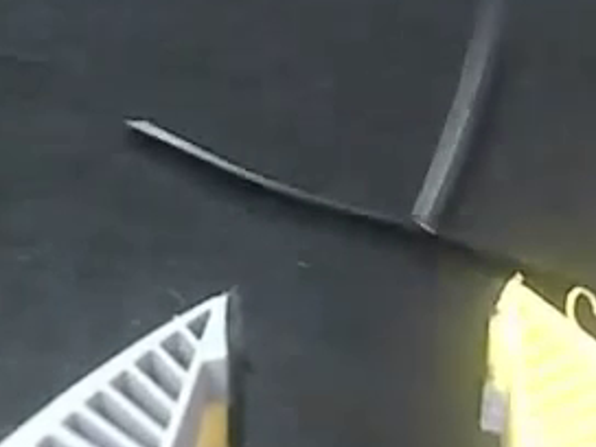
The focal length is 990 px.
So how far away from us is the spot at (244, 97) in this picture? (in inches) 8.9 in.
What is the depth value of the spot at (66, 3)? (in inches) 9.0 in.
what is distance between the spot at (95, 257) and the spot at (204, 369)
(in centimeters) 10.1 cm.
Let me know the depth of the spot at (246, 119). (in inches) 8.8 in.
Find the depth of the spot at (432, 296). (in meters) 0.209 m.
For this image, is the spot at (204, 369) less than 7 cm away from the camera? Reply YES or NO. NO.
